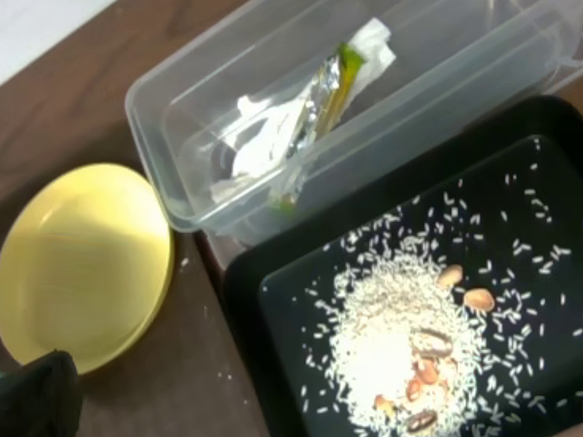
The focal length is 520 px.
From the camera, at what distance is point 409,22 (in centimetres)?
42.0

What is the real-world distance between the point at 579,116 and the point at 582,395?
0.562 ft

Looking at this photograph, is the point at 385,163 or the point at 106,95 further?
the point at 106,95

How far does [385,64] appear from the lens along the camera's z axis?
40.5cm

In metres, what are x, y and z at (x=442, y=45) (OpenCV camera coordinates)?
(0.122, -0.140, 0.404)

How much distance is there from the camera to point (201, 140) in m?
0.434

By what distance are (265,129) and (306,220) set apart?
0.281 ft

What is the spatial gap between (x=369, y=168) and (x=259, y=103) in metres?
0.119

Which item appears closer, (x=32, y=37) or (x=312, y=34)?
(x=312, y=34)

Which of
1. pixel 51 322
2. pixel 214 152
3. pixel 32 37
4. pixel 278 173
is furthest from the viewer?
pixel 32 37

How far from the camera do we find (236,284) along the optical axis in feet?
1.258

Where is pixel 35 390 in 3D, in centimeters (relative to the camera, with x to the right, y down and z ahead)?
(-4.1, 2.8, 8.5)

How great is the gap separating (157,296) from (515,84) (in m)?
0.314

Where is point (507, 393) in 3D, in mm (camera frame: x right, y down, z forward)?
(135, 109, 313)

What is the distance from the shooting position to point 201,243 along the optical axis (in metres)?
0.434

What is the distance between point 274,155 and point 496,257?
0.587ft

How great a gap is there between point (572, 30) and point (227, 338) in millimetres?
327

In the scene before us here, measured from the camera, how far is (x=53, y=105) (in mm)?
561

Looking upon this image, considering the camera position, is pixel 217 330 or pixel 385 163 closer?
pixel 385 163

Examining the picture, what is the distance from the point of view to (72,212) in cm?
49.1

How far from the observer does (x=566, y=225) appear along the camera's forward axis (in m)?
0.327

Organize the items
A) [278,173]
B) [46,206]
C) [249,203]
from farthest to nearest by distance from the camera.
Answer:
[46,206], [249,203], [278,173]

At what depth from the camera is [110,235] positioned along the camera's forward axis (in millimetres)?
468
